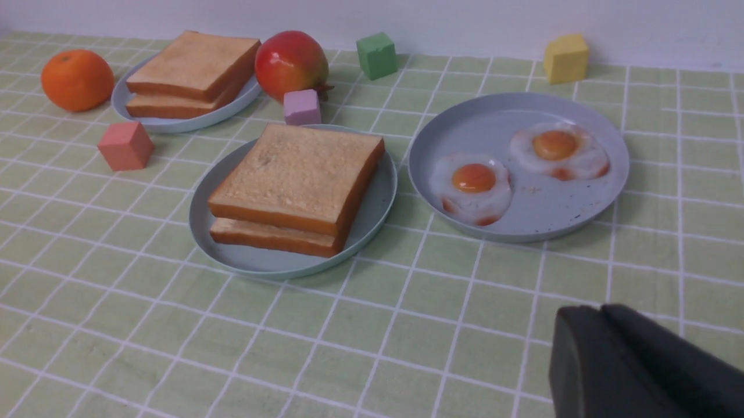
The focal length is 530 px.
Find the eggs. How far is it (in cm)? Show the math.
Pixel: (473, 183)
Edges: (430, 188), (512, 190)
Size in pixels = sqrt((512 - 430)**2 + (190 - 188)**2) = 82 px
Real size ~ 7.1 cm
Depth = focal length * real size / size in pixels = 530 * 7.1 / 82 = 45.9 cm
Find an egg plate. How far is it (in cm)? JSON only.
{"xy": [610, 186], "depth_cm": 44.4}
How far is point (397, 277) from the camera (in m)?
0.414
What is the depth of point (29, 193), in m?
0.548
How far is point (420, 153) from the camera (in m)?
0.493
